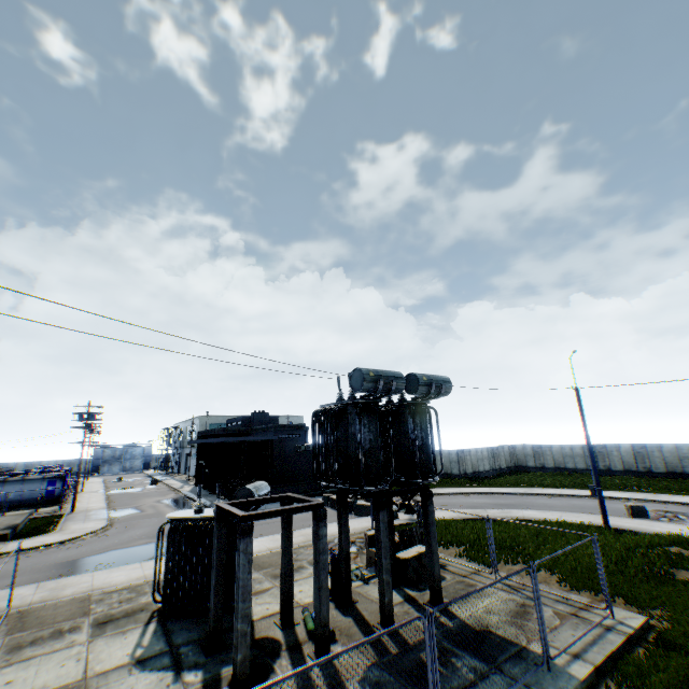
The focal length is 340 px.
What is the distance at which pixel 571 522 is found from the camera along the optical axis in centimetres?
2008

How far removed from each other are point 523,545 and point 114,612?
17.2 metres

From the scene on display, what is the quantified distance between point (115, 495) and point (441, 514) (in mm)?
39426

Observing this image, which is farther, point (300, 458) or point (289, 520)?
point (300, 458)

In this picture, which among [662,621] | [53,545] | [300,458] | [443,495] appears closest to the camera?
[662,621]

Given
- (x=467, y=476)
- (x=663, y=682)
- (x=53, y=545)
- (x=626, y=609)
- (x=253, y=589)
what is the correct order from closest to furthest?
1. (x=663, y=682)
2. (x=626, y=609)
3. (x=253, y=589)
4. (x=53, y=545)
5. (x=467, y=476)

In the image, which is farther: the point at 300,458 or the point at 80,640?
the point at 300,458

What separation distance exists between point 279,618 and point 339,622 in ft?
6.24

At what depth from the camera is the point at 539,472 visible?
43.1m

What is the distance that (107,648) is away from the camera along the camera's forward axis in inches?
379

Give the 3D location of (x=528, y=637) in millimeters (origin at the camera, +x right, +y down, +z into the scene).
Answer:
(4945, 7904, 9281)

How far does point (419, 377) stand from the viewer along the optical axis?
12.1m

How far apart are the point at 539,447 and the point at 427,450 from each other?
41.5 meters

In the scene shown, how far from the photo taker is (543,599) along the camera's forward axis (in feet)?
37.3

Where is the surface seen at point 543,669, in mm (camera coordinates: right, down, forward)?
(4640, 7582, 8047)

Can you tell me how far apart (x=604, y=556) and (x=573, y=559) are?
1.16 meters

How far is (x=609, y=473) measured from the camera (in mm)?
39094

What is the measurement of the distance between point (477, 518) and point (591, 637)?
13.9 m

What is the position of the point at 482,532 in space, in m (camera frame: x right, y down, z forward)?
(7.51, 10.20, 18.70)

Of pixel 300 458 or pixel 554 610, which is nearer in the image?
pixel 554 610

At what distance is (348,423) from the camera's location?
1158cm

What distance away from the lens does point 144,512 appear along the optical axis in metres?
30.2

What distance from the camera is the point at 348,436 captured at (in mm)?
11500
